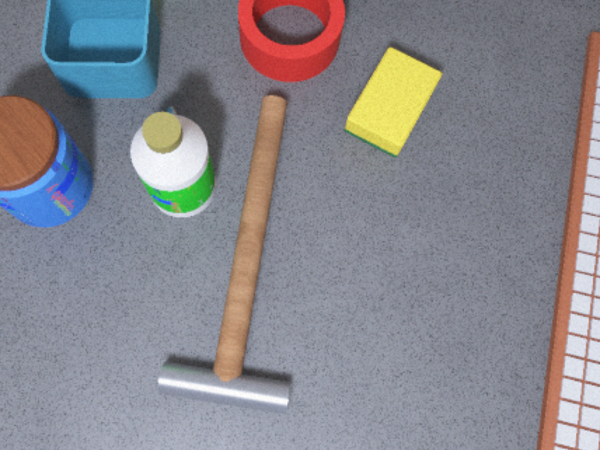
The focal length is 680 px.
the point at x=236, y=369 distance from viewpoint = 58 cm
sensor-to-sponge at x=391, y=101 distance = 64 cm
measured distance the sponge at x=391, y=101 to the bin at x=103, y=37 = 30 cm
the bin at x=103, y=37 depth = 68 cm
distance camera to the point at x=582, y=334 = 61 cm
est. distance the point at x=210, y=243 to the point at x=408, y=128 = 21 cm
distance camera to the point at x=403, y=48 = 69 cm
